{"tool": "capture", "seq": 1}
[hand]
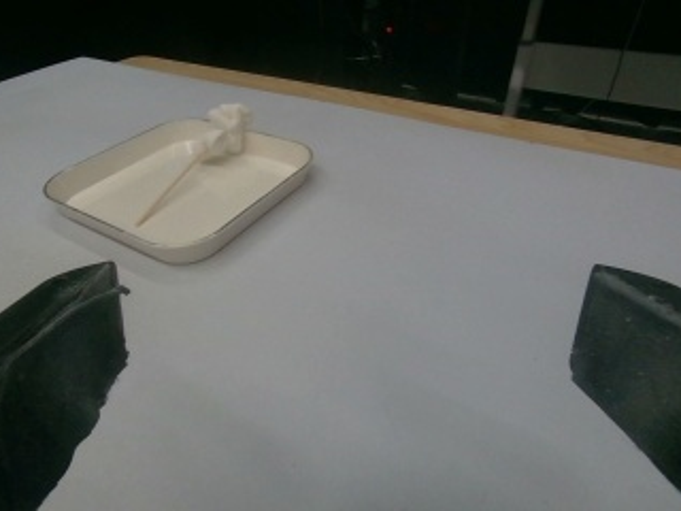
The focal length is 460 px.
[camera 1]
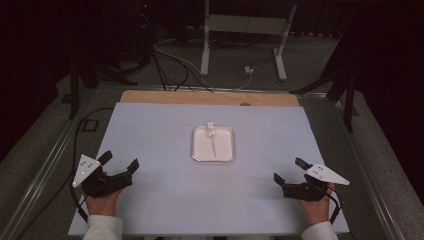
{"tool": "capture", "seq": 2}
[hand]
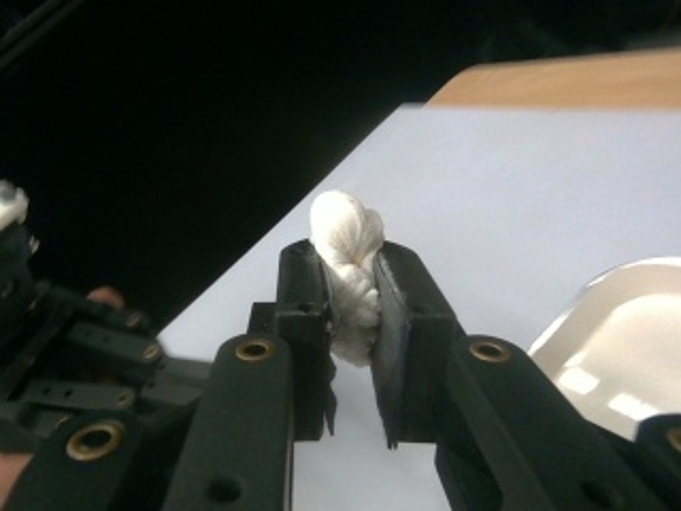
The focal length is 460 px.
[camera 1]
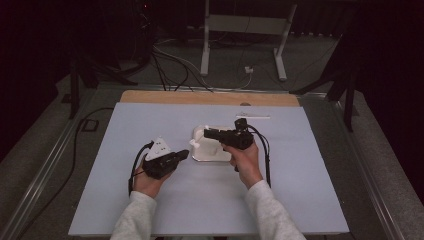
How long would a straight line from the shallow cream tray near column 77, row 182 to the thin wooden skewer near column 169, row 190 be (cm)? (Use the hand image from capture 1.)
Roughly 7.0 cm

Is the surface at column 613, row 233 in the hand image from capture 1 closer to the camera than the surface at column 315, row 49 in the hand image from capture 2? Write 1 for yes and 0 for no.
1

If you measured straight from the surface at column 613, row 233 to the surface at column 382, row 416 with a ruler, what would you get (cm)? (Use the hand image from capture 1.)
Roughly 19.7 cm

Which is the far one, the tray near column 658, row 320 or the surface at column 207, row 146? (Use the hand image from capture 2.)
The surface at column 207, row 146

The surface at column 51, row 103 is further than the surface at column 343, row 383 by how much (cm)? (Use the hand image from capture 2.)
Roughly 45.0 cm

